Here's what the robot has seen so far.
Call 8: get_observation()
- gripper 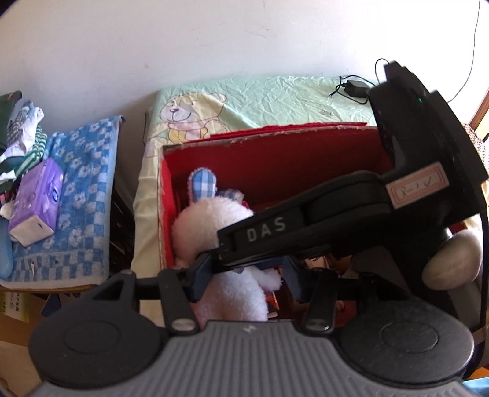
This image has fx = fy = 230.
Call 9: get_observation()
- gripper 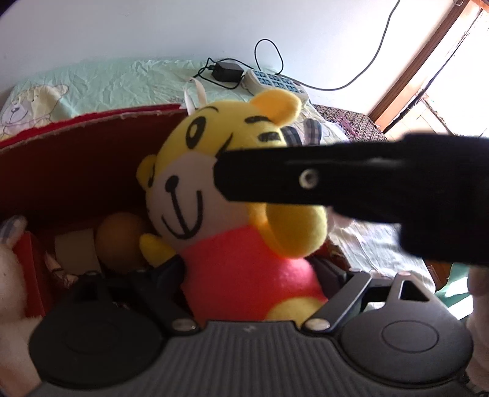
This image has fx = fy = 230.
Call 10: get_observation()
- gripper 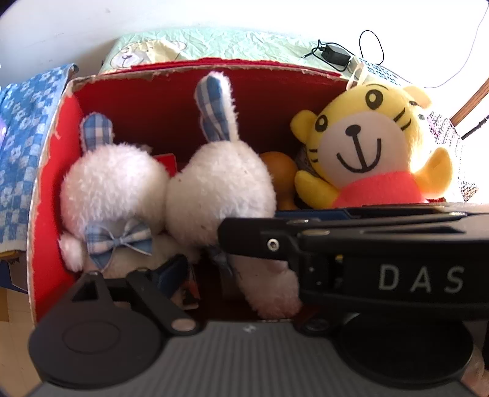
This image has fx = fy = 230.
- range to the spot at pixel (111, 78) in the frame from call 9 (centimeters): 34
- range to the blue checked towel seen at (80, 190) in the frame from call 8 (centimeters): 33
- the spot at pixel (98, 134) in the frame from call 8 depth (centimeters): 42
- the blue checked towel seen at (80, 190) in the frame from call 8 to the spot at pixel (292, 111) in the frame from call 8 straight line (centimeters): 46
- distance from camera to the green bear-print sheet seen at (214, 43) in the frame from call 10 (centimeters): 39
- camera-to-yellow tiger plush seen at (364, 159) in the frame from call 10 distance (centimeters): 15
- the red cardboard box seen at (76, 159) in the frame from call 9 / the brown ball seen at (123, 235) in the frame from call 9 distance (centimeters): 7
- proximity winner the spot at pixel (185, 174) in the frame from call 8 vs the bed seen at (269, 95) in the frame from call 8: spot at pixel (185, 174) in the frame from call 8
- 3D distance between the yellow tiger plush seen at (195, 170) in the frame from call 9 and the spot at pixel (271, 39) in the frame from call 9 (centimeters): 63
